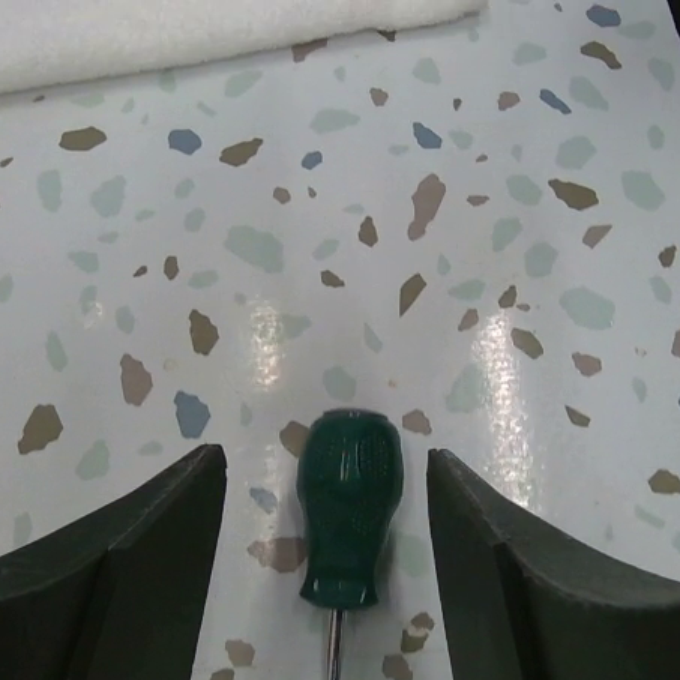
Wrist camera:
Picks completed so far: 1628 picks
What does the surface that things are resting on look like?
It is a shiny white surface with brown, blue and pale green terrazzo-style flecks.
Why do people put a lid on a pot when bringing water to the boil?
The lid keeps heat in, so the water boils sooner.
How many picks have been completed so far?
1628 picks
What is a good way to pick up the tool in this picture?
Grip it by the handle.
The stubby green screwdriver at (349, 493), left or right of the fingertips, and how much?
6 mm right.
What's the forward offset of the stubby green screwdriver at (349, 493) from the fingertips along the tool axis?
Approximately 8 mm.
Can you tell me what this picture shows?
A green-handled screwdriver lies between two dark gripper fingers on a speckled surface, with a piece of white cloth at the top.
